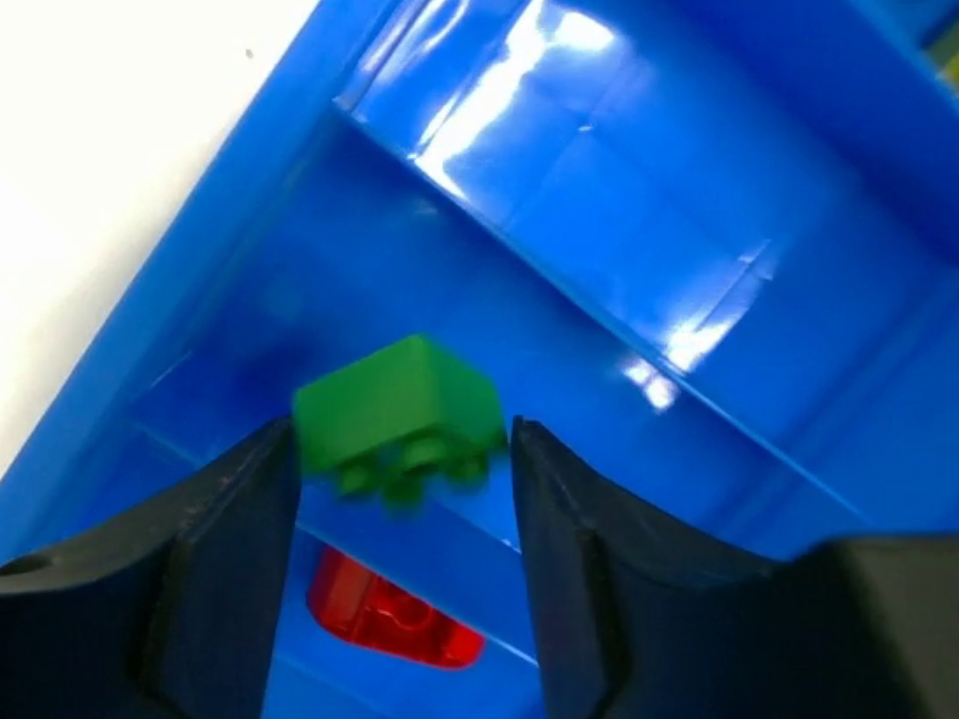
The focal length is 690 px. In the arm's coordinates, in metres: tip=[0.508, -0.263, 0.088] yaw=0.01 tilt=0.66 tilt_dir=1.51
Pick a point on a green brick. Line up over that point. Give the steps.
Green brick: pixel (403, 415)
Going straight down, the gripper lands at: (404, 431)
Error right in the image ≈ -0.001 m
Error up in the image ≈ 0.009 m
Image right, in the arm's axes = (cos(yaw), sin(yaw)) = (cos(0.01), sin(0.01)) = (1.000, 0.010)
Image up, in the arm's axes = (-sin(yaw), cos(yaw)) = (-0.010, 1.000)
Move = error right · image right + error up · image up = -0.001 · (1.000, 0.010) + 0.009 · (-0.010, 1.000) = (-0.001, 0.009) m
Target = tip + move = (0.508, -0.263) + (-0.001, 0.009) = (0.507, -0.254) m
Distance to move = √((-0.001)² + 0.009²) = 0.009 m
Lined up before moving (within 0.02 m)? 0.009 < 0.02, so yes
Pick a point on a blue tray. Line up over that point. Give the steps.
Blue tray: pixel (661, 167)
Going straight down, the gripper lands at: (404, 431)
Error right in the image ≈ 0.078 m
Error up in the image ≈ 0.057 m
Image right, in the arm's axes = (cos(yaw), sin(yaw)) = (cos(0.01), sin(0.01)) = (1.000, 0.010)
Image up, in the arm's axes = (-sin(yaw), cos(yaw)) = (-0.010, 1.000)
Move = error right · image right + error up · image up = 0.078 · (1.000, 0.010) + 0.057 · (-0.010, 1.000) = (0.077, 0.058) m
Target = tip + move = (0.508, -0.263) + (0.077, 0.058) = (0.585, -0.205) m
Distance to move = √(0.077² + 0.058²) = 0.096 m
Lined up before moving (within 0.02 m)? 0.096 ≥ 0.02, so no
